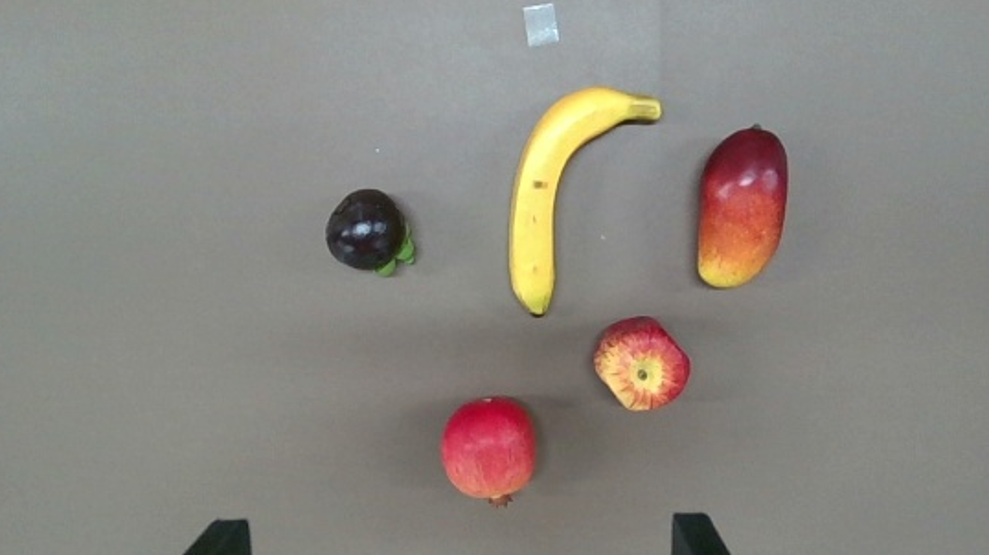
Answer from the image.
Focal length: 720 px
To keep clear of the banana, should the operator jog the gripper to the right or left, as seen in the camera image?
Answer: left
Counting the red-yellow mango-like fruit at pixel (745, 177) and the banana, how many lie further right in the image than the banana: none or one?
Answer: one
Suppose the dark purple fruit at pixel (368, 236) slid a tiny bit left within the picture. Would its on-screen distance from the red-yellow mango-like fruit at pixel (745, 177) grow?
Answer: yes
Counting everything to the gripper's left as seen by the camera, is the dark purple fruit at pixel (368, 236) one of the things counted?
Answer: yes
